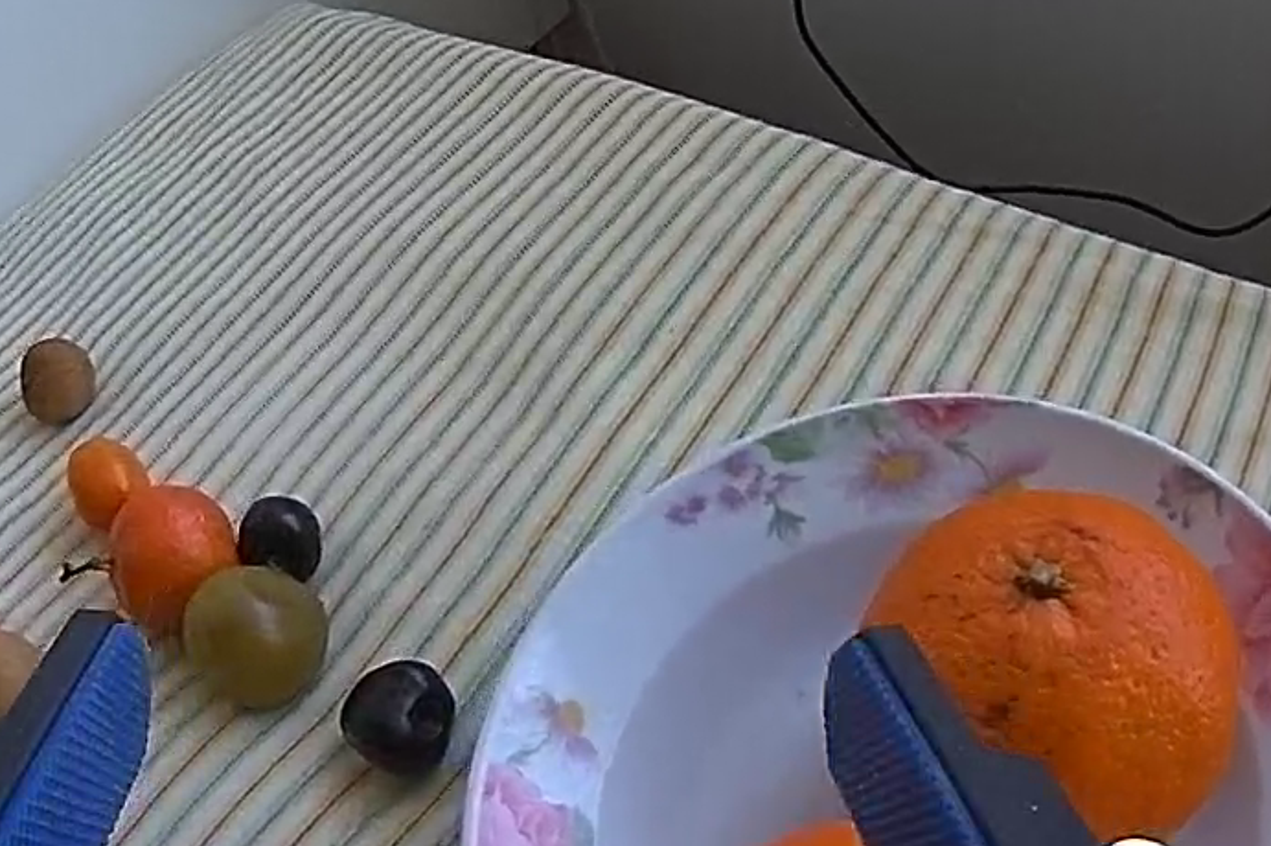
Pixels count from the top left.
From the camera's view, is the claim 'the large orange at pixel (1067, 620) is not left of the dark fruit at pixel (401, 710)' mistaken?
no
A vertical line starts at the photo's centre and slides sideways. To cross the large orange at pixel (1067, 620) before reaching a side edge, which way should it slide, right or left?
right
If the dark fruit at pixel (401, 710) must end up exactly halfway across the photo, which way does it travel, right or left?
right
